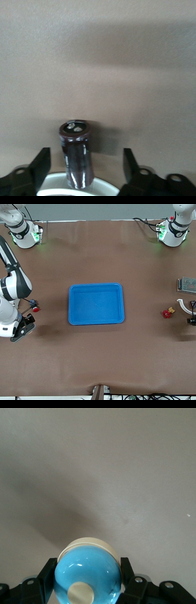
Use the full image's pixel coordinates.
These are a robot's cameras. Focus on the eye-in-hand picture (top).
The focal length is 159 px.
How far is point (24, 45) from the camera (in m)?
0.138
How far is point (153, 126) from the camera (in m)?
0.152
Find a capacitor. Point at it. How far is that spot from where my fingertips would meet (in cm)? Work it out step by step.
Where the fingertips would meet: at (86, 159), depth ≈ 16.4 cm
Capacitor: at (75, 157), depth ≈ 13.9 cm
Ahead = object depth − fingertip depth = 13.9 − 16.4 = -2.5 cm
Right of the fingertips ≈ -0.8 cm
Down from the fingertips ≈ -1.1 cm
Distance = √(ahead² + right² + down²) = √((-2.5)² + (-0.8)² + (-1.1)²) = 2.8 cm
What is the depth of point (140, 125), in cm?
15.3
